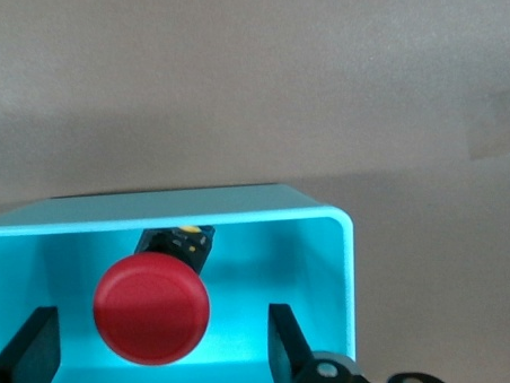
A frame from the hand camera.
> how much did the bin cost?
the photo doesn't show what the bin cost, so i can't tell.
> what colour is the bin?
bright cyan blue
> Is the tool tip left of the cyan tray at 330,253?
yes
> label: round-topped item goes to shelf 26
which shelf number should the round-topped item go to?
shelf 26
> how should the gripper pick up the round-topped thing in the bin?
grip it gently by the sides
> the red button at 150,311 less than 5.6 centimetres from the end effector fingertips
yes
